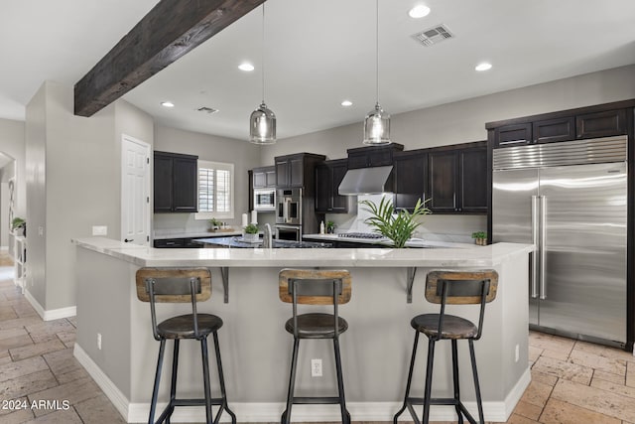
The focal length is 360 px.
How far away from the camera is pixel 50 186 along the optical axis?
435 centimetres

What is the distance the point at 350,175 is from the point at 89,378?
14.3 ft

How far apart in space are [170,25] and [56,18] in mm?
1207

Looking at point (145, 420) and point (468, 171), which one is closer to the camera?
point (145, 420)

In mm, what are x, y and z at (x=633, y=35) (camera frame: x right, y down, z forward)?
(2784, -1556, 3211)

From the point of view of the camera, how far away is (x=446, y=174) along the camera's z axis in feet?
16.4

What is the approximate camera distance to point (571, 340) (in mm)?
3771

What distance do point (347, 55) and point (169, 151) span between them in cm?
458

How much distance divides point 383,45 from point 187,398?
3274mm

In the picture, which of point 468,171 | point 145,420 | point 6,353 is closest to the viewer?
point 145,420

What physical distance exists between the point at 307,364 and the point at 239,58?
298cm

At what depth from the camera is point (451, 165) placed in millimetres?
4945

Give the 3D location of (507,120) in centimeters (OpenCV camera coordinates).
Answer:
(216, -104, 415)

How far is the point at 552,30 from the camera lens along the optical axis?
3.12 meters

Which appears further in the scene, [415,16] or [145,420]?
[415,16]

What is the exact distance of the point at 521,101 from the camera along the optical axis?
4.61 meters

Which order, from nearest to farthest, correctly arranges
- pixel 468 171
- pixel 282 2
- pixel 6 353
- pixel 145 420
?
pixel 145 420, pixel 282 2, pixel 6 353, pixel 468 171

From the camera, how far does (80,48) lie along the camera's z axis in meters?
3.50

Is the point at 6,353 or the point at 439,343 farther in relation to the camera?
the point at 6,353

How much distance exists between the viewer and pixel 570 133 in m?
3.74

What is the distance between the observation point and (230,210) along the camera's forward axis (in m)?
7.96

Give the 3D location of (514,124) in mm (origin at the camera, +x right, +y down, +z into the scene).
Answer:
(2220, -984, 4109)

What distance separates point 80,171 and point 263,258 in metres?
3.72
